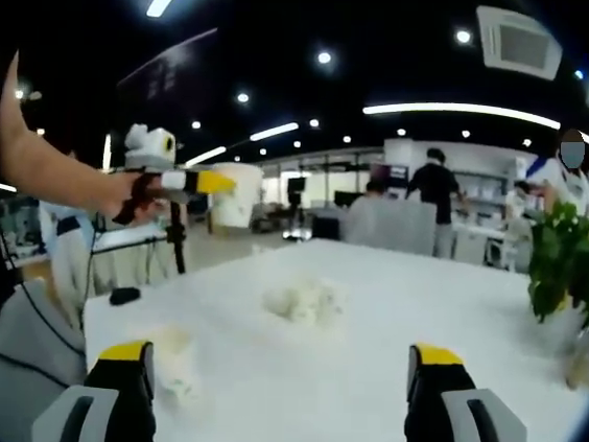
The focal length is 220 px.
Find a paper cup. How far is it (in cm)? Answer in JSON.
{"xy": [233, 206], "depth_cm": 28.4}
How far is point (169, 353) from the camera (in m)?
0.21
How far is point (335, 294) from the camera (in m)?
0.41
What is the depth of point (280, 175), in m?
5.82
